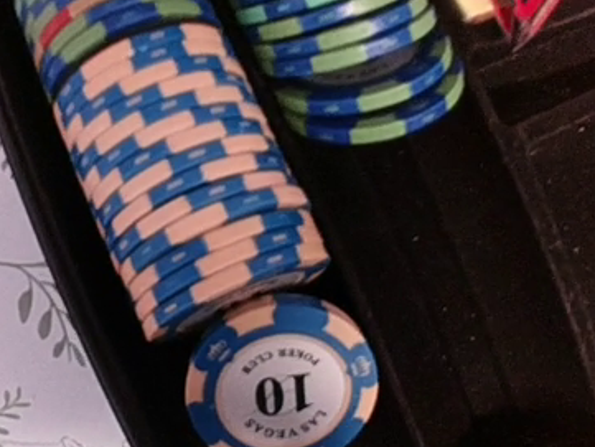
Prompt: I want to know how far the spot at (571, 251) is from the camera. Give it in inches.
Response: 5.3 in

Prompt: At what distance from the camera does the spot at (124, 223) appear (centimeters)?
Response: 9.5 cm

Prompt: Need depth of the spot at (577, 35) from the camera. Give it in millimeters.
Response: 138 mm

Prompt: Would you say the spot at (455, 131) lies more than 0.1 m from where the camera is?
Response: yes

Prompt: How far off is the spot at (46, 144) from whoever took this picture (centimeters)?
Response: 10.6 cm

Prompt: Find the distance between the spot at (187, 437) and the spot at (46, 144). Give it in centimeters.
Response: 6.6 cm

